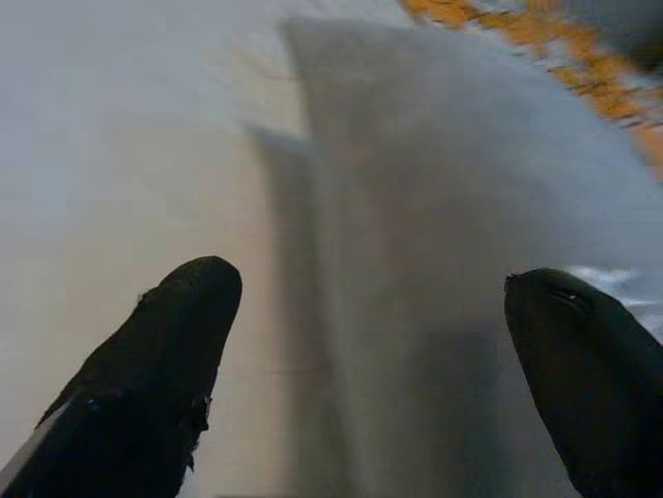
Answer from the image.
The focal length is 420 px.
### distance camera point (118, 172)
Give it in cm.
Roughly 26.9 cm.

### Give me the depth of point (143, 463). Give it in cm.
Point (143, 463) sits about 6.3 cm away.

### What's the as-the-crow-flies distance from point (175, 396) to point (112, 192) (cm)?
Just about 22.8 cm.

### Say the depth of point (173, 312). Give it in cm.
Depth: 7.3 cm.

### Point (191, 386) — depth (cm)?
7.3 cm or so.

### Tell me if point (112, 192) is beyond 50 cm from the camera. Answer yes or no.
no

